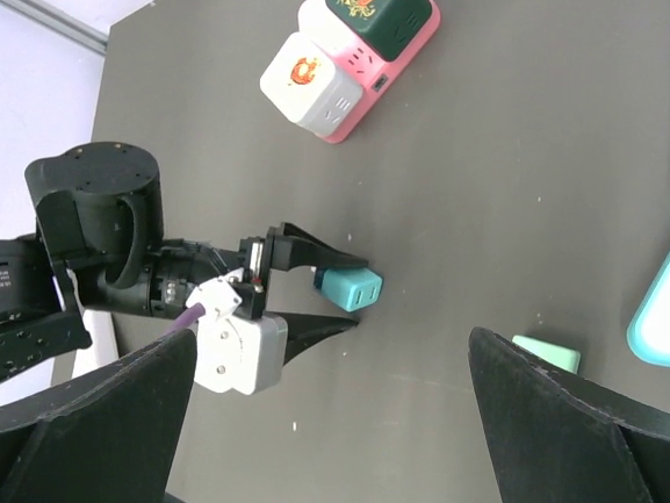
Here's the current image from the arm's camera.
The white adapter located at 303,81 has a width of 8 cm.
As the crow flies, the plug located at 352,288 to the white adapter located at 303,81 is 17 cm.
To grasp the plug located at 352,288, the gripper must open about 3 cm.
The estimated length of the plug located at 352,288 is 5 cm.
